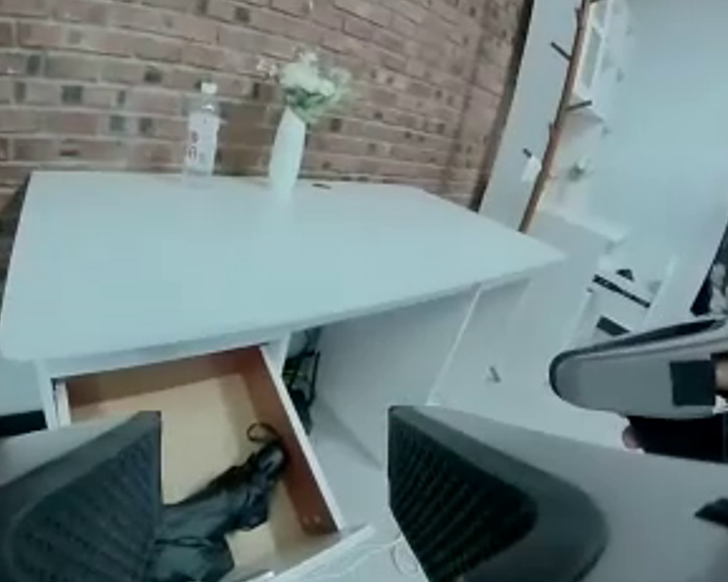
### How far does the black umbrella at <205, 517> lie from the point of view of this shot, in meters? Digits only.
0.412

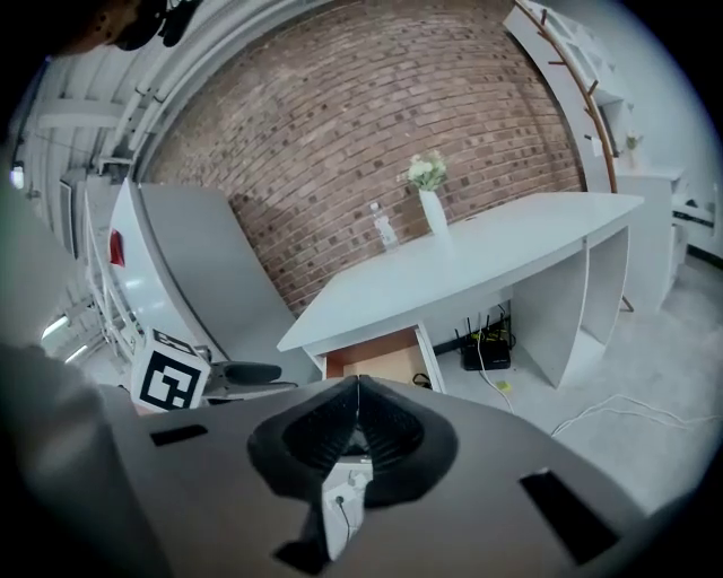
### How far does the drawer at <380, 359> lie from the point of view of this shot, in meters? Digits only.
0.506

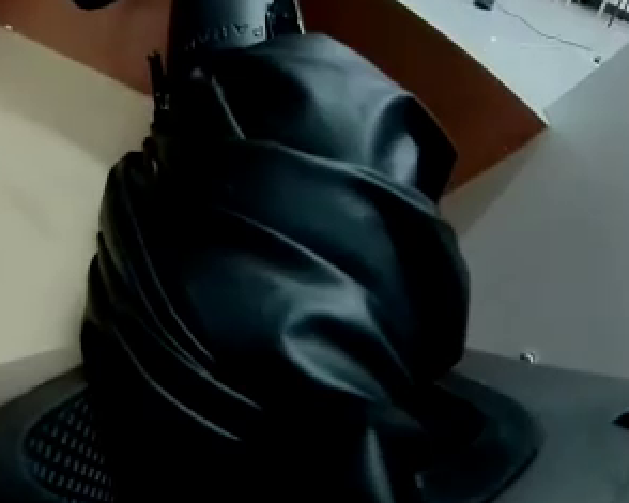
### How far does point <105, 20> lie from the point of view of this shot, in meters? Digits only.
0.088

